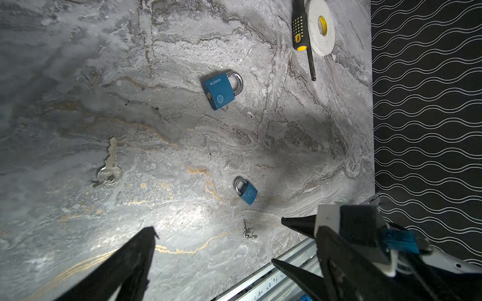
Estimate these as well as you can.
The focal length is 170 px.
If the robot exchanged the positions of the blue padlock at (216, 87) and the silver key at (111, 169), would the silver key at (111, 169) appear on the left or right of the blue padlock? Right
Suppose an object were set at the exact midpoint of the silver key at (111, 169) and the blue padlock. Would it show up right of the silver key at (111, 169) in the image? Yes
